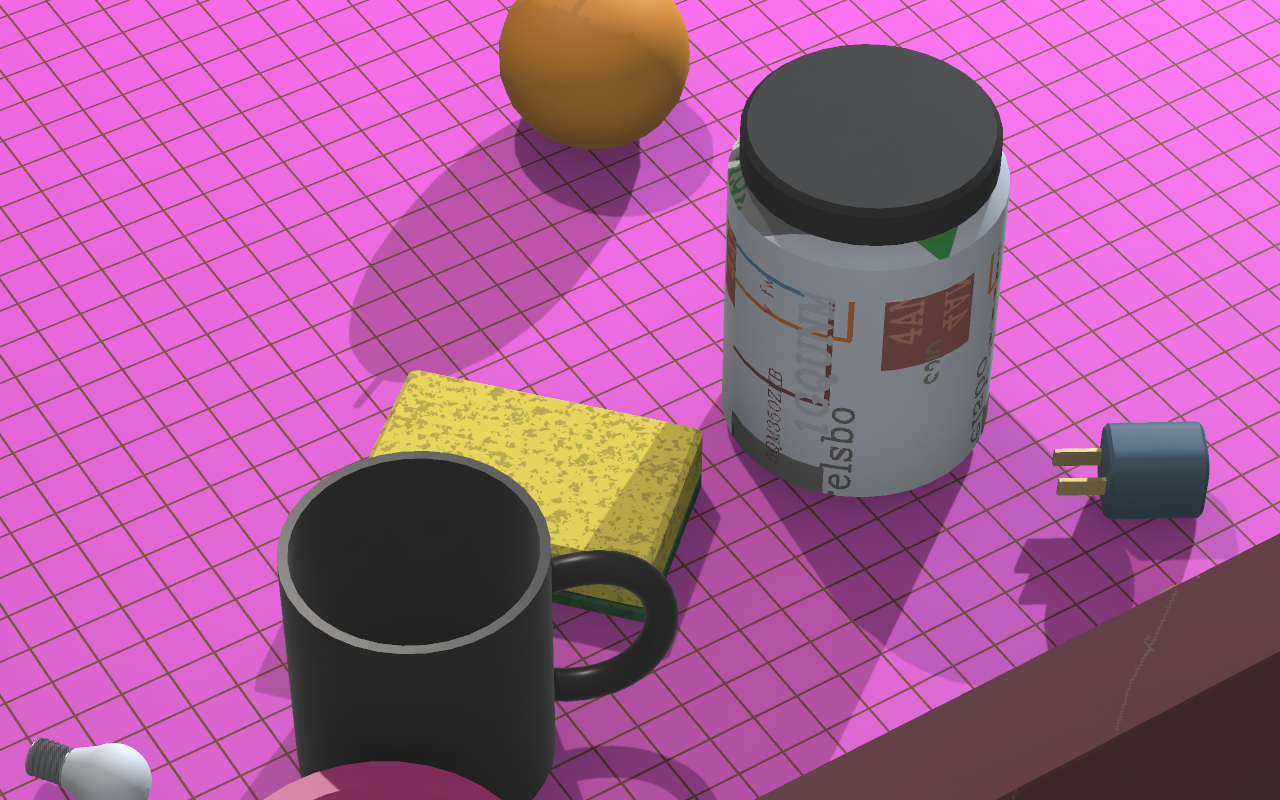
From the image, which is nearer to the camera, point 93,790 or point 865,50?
point 93,790

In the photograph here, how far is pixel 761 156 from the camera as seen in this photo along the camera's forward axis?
1053mm

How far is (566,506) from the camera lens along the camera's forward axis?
3.564 feet

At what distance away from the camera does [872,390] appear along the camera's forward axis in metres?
1.08

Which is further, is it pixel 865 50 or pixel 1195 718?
pixel 865 50

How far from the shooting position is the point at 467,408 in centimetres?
111.6

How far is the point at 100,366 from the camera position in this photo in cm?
116.5

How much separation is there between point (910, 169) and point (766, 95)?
5.3 cm

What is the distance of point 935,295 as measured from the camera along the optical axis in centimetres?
106.0

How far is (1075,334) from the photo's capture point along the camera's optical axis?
1.18 meters

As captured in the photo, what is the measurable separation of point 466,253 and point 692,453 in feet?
0.46

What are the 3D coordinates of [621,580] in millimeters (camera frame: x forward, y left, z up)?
(1007, 5, -51)

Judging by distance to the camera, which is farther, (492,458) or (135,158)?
(135,158)

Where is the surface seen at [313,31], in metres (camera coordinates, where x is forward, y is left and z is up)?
(1.286, 0.118, 0.133)

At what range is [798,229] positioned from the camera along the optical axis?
1052 millimetres

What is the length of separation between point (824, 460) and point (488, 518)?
5.10 inches
